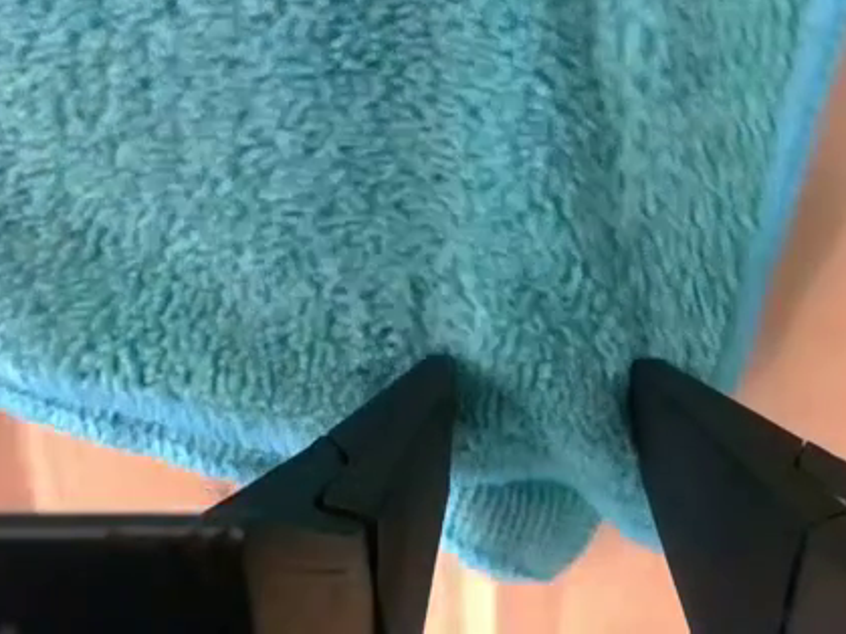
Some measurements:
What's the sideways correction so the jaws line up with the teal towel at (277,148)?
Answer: 0.043 m left
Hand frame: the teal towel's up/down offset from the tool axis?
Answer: 0.040 m up
